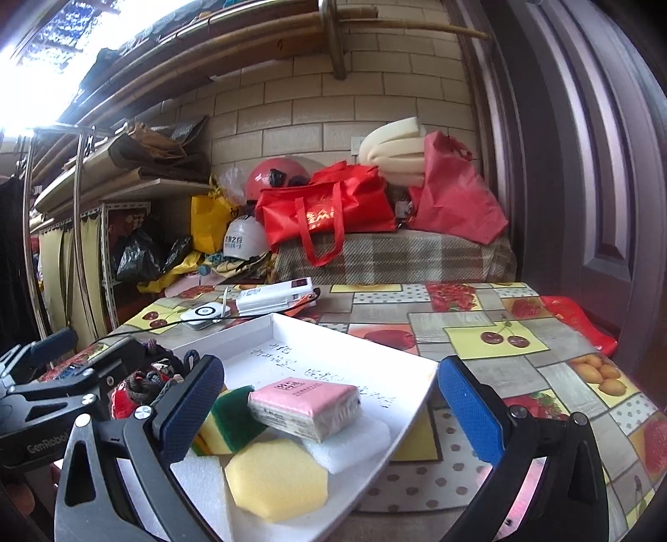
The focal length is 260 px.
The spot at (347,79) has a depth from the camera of 34.4 inches.
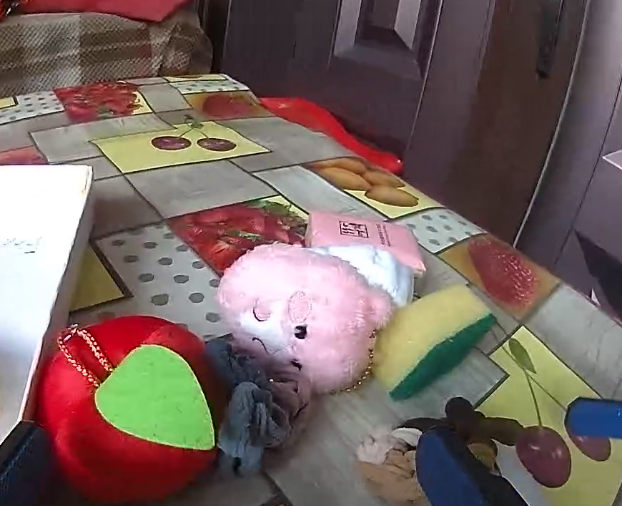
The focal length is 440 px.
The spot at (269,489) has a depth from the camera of 5.7 inches.
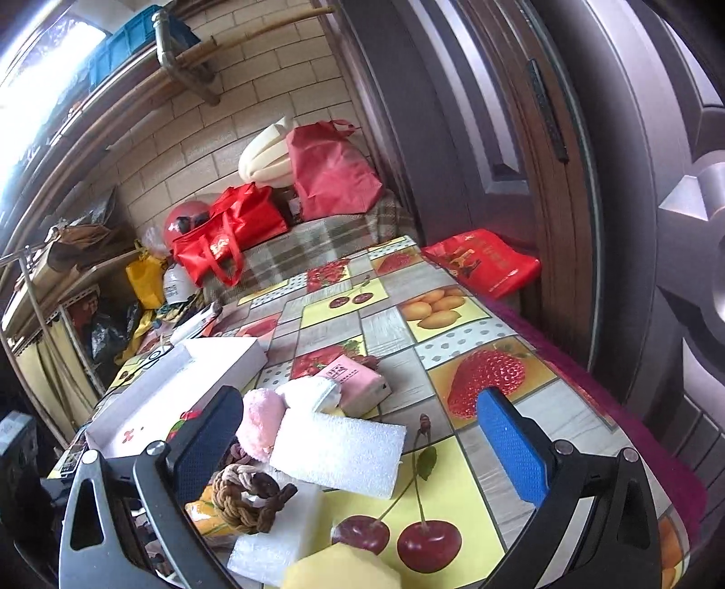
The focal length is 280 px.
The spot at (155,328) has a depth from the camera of 34.8 inches.
